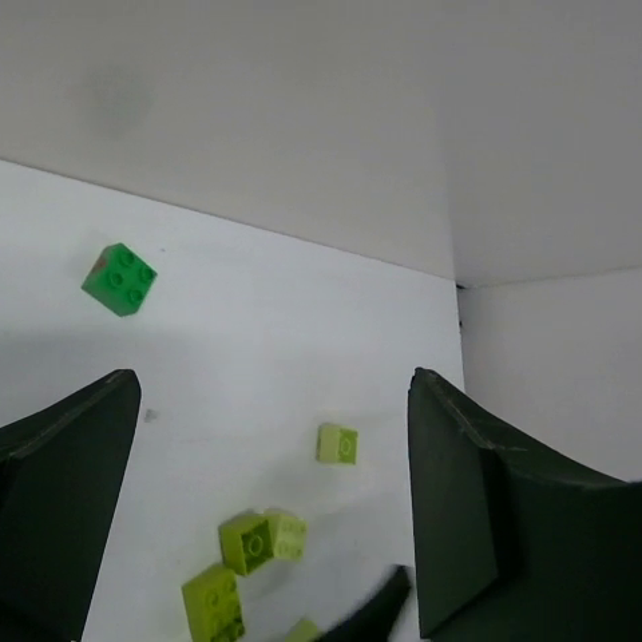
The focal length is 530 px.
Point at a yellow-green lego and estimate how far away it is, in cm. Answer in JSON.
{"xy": [213, 605], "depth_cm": 33.8}
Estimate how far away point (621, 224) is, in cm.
46.2
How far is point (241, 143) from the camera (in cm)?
28.0
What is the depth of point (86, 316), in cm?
31.5
